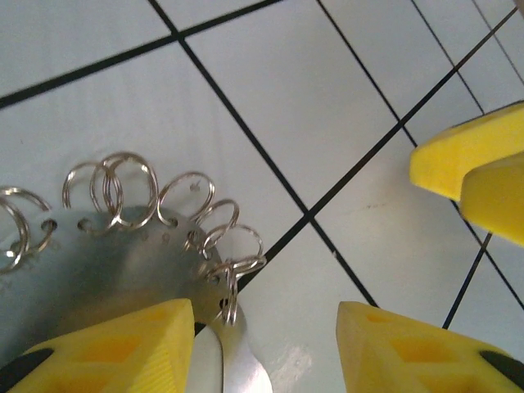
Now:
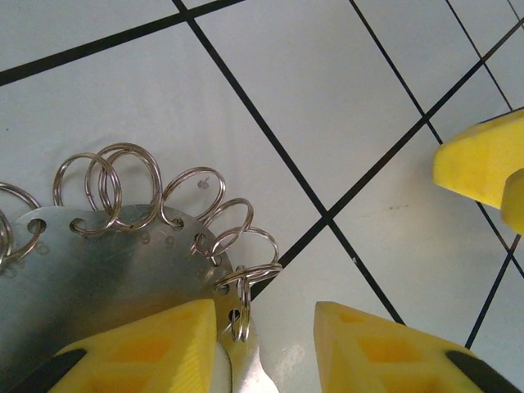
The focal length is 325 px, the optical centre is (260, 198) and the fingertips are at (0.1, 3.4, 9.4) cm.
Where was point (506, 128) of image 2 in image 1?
[474, 131]
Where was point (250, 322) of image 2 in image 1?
[238, 310]
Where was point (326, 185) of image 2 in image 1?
[307, 186]
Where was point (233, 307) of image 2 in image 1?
[223, 296]
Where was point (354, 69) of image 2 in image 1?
[333, 79]
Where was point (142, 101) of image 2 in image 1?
[138, 114]
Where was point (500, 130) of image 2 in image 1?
[469, 133]
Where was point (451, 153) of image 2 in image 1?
[425, 155]
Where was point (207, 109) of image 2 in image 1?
[197, 119]
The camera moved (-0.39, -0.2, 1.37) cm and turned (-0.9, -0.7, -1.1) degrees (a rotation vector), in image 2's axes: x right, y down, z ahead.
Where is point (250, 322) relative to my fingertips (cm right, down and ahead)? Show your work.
Match in image 1: (238, 310)
Lens distortion: small
Corrected for the turn = (238, 310) rotated by (0.9, 0.7, 1.1) degrees = (240, 304)
Shift in y = 304 - 322 = -18 px
Pixels from centre = 304 - 198 = 106 px
Depth = (focal length × move down - pixels from centre × move ahead) / shift = (325 × (-0.2) - 106 × 1.37) / (-18) = (-65 - 145.22) / (-18) = -210.22 / (-18) = 11.7 cm
Right of the camera = (x - centre x) × depth / focal length = (250 - 260) × 11.7 / 325 = -0.4 cm
Down from the camera = (y - centre y) × depth / focal length = (322 - 198) × 11.7 / 325 = 4.5 cm
From the fingertips = (right, down, depth) - fingertips = (-0.4, 4.5, 11.7) - (0.1, 3.4, 9.4) = (-0.5, 1.1, 2.3) cm
Would closing now pinch that exact spot? no
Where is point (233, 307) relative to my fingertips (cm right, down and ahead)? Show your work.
Match in image 1: (223, 296)
Lens distortion: small
Corrected for the turn = (223, 296) rotated by (0.9, 0.7, 1.1) degrees = (225, 290)
Shift in y = 290 - 307 = -17 px
Pixels from centre = 290 - 198 = 92 px
Depth = (focal length × move down - pixels from centre × move ahead) / shift = (325 × (-0.2) - 92 × 1.37) / (-17) = (-65 - 126.04) / (-17) = -191.04 / (-17) = 11.2 cm
Right of the camera = (x - centre x) × depth / focal length = (233 - 260) × 11.2 / 325 = -0.9 cm
Down from the camera = (y - centre y) × depth / focal length = (307 - 198) × 11.2 / 325 = 3.8 cm
From the fingertips = (right, down, depth) - fingertips = (-0.9, 3.8, 11.2) - (0.1, 3.4, 9.4) = (-1.0, 0.4, 1.8) cm
Would closing now pinch that exact spot? maybe
